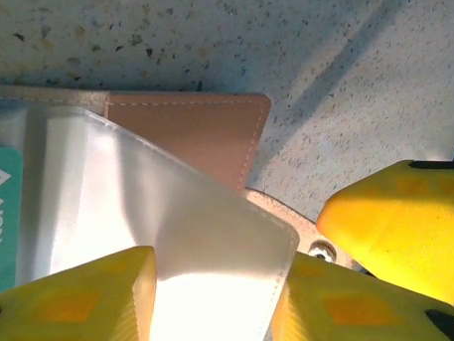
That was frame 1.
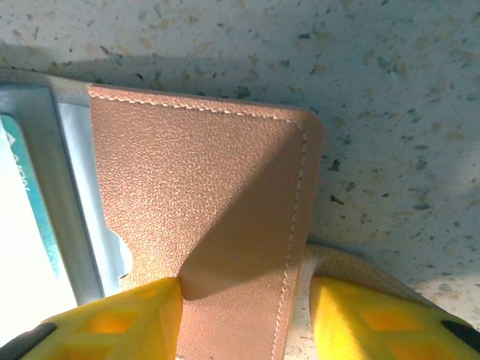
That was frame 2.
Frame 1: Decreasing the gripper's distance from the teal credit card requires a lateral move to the left.
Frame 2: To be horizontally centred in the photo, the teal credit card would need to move right.
